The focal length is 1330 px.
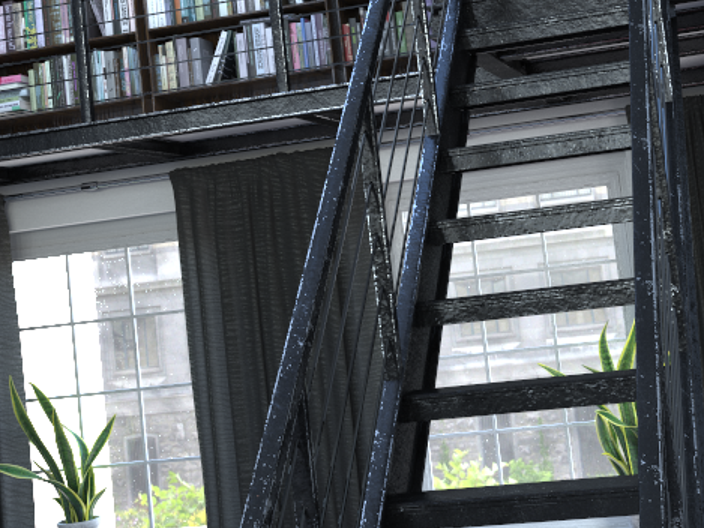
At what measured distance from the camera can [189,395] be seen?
640cm

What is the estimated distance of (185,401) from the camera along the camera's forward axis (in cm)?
641

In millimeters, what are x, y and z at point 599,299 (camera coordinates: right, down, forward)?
(510, 73, 2729)

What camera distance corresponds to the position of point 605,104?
5621mm

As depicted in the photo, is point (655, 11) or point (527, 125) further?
point (527, 125)

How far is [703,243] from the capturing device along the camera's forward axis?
212 inches

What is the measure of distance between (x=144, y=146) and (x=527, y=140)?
3031 mm

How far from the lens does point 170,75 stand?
19.6 ft

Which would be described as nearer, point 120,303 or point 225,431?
point 225,431

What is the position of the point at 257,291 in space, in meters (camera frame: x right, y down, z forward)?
(-0.42, 0.12, 6.02)

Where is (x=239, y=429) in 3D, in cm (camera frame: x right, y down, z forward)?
(-49, 73, 603)

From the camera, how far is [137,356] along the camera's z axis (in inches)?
254

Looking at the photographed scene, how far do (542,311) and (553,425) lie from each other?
3180mm

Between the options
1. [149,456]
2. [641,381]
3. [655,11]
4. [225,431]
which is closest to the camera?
[641,381]

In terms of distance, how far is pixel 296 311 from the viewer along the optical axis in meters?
2.21

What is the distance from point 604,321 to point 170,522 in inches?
88.8

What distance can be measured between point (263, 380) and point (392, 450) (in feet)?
11.5

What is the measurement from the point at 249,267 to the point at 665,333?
12.8ft

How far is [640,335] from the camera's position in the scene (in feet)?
6.38

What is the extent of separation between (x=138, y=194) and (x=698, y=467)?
14.3 feet

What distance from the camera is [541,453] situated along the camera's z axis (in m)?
5.89

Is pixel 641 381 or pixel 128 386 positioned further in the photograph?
pixel 128 386

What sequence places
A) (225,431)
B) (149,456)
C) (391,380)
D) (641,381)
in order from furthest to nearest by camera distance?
(149,456)
(225,431)
(391,380)
(641,381)
